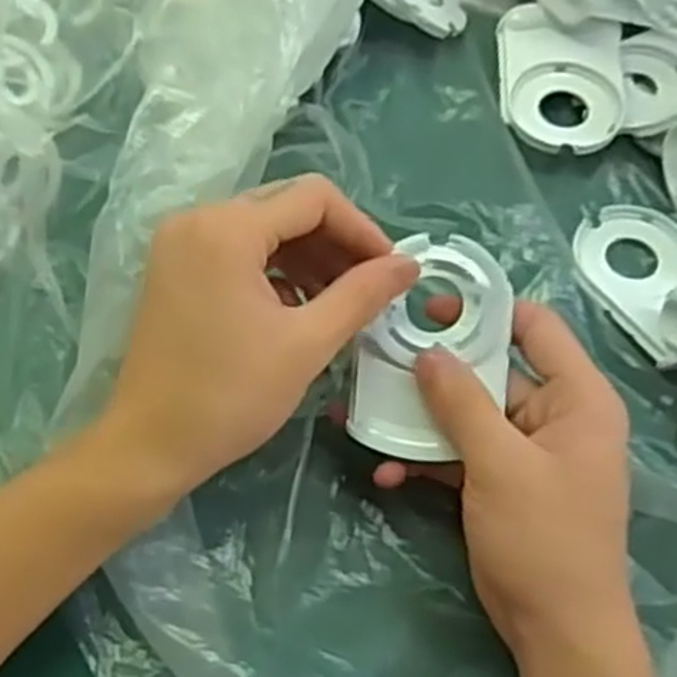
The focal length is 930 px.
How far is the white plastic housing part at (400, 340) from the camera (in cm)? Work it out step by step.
Opposite edges: (429, 235), (430, 463)
Physical size ≈ 8.7 cm
Size in pixels = sqrt((430 - 429)^2 + (463 - 235)^2) = 228 px
Depth = focal length * physical size / size in pixels = 930 * 8.7 / 228 = 35.5 cm
